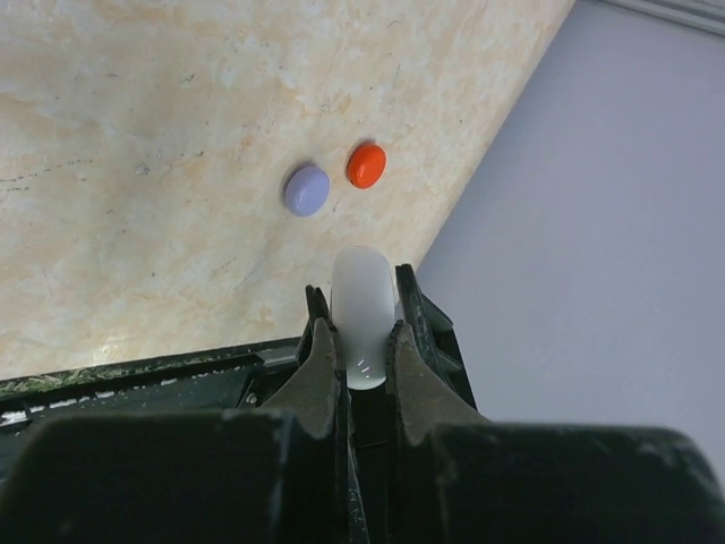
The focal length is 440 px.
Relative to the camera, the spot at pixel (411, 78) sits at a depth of 47 cm.
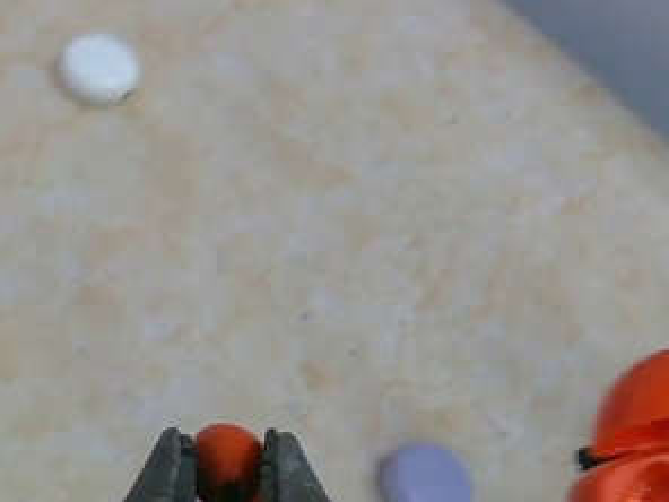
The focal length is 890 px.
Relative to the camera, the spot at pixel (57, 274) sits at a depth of 47 cm.
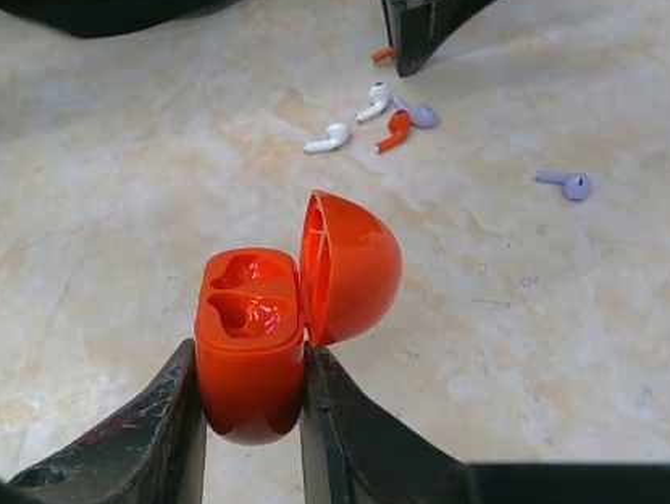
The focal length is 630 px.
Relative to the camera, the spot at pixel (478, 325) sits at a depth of 34 cm.
